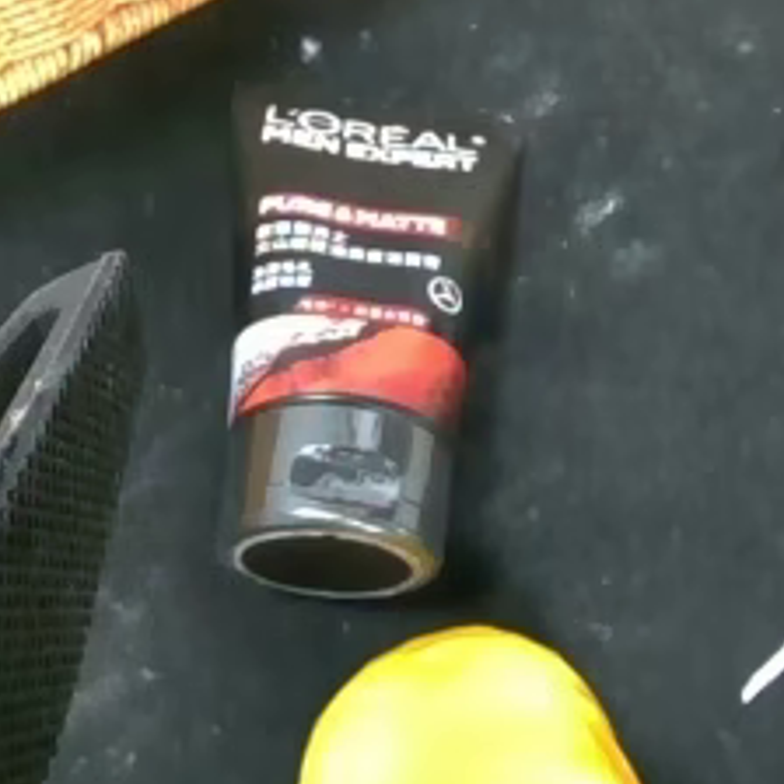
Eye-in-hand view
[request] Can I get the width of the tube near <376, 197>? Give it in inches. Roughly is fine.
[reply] 2 in.
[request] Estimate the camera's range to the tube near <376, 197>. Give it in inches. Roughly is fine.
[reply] 11 in.
